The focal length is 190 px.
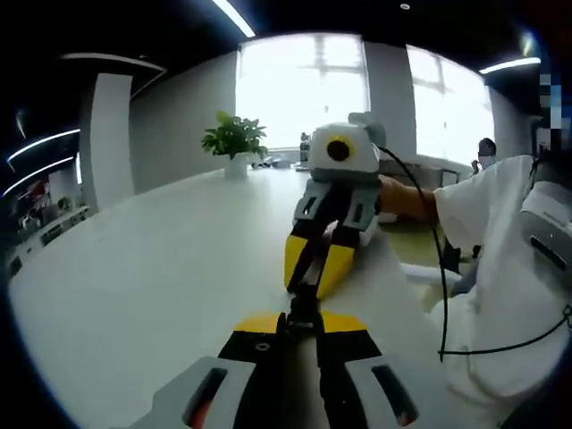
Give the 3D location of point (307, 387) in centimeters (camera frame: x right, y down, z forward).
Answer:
(0.8, 9.4, 8.0)

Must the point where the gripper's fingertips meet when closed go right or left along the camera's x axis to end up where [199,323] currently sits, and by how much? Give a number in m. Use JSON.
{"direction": "left", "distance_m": 0.074}

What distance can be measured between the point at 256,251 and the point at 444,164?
107.88 inches

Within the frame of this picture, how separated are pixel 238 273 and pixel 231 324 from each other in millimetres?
71

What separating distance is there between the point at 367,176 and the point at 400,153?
229.4 cm

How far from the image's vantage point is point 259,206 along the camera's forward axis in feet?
1.35

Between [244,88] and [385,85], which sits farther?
[244,88]

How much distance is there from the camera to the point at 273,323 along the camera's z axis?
0.302 feet

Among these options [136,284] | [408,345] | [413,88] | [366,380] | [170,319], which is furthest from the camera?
[413,88]

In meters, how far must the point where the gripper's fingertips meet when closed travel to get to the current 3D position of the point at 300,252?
0.06

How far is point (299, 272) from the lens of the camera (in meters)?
0.17

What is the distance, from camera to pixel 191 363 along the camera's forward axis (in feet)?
0.29

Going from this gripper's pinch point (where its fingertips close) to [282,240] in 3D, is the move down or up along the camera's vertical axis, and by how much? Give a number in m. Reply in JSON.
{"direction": "up", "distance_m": 0.029}

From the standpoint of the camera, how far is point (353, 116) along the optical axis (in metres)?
0.20

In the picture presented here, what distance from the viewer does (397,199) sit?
10.06 inches

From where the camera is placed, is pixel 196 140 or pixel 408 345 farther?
pixel 196 140

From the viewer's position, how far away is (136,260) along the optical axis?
207mm

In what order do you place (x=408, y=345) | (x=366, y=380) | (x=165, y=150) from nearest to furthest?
(x=366, y=380), (x=408, y=345), (x=165, y=150)

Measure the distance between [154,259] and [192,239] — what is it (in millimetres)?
75

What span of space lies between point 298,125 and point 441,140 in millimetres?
1903

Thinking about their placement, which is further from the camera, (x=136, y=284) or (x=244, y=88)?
(x=244, y=88)

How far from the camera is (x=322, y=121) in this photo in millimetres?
2035

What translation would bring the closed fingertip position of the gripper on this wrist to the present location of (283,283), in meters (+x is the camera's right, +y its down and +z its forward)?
(-0.007, 0.006, 0.050)

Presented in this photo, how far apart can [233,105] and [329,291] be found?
8.420 feet

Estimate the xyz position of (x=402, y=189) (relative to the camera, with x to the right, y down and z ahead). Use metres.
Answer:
(0.171, -0.056, 0.259)

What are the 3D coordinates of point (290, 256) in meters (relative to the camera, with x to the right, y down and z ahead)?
(-0.003, 0.029, 0.174)

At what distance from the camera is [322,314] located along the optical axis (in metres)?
0.11
